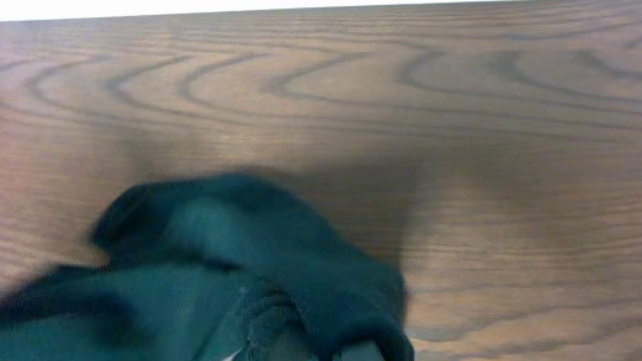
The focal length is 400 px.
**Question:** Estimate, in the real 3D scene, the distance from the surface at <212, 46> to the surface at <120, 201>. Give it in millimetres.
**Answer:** approximately 199 millimetres

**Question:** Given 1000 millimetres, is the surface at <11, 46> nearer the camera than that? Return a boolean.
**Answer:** true

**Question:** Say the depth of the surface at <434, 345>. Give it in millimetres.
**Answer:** approximately 313 millimetres

